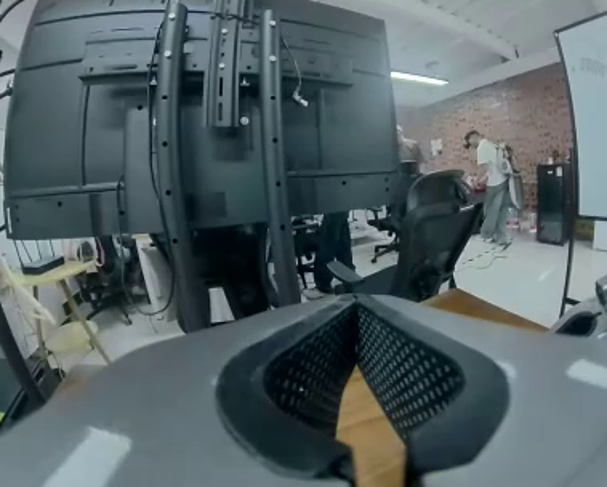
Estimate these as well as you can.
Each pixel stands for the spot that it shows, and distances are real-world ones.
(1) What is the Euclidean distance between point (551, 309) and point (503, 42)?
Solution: Roughly 331.7 centimeters.
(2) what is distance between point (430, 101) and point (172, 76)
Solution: Roughly 430.5 centimeters.
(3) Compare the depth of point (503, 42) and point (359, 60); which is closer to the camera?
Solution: Point (359, 60).
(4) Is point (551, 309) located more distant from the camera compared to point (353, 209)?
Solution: Yes.
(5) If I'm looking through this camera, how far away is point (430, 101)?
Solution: Roughly 327.1 centimeters.
